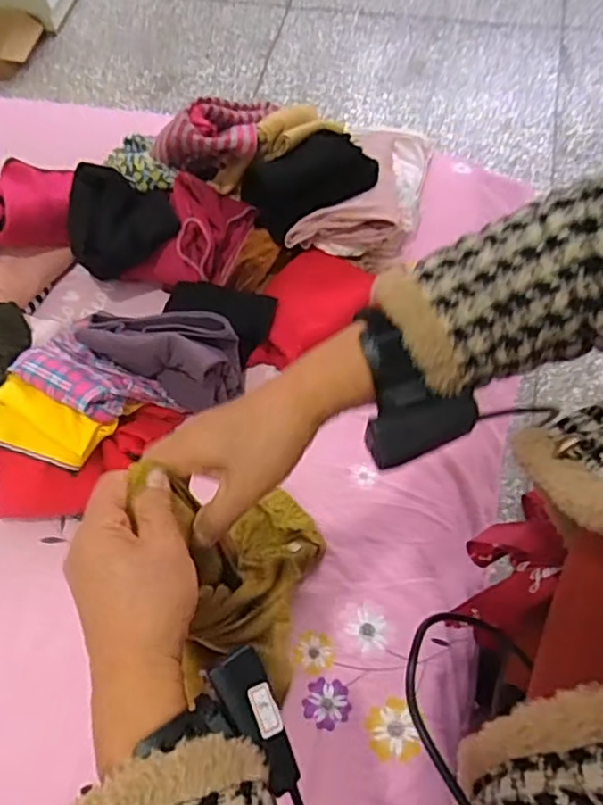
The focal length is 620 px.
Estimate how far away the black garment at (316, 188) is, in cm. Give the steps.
Edge pixels: (258, 224), (367, 156)
True span ≈ 21.3 cm
Apparent span = √((367 − 258)² + (224 − 156)²) = 128 px
Depth = focal length × true span / apparent span = 620 × 21.3 / 128 = 103.2 cm
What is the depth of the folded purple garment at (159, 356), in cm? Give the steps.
Edge pixels: (78, 341), (237, 339)
True span ≈ 23.8 cm
Apparent span = √((237 − 78)² + (341 − 339)²) = 159 px
Depth = focal length × true span / apparent span = 620 × 23.8 / 159 = 92.8 cm
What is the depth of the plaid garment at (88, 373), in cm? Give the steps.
Edge pixels: (53, 338), (171, 410)
True span ≈ 20.2 cm
Apparent span = √((171 − 53)² + (410 − 338)²) = 138 px
Depth = focal length × true span / apparent span = 620 × 20.2 / 138 = 90.8 cm
